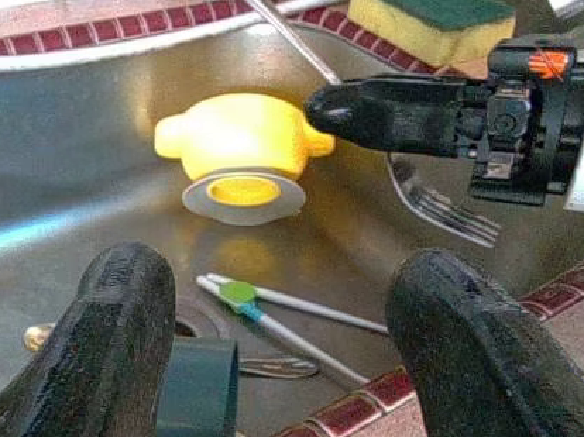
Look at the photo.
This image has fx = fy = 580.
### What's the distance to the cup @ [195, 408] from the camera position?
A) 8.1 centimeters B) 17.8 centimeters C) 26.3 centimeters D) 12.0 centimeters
C

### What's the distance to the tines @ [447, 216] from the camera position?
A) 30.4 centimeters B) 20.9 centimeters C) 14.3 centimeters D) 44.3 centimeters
A

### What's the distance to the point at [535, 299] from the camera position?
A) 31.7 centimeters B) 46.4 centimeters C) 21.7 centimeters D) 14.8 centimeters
C

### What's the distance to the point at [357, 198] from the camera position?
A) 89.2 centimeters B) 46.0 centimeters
B

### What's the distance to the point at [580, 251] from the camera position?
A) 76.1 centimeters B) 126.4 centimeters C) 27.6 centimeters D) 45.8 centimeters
C

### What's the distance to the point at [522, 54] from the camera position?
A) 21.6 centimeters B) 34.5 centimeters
A

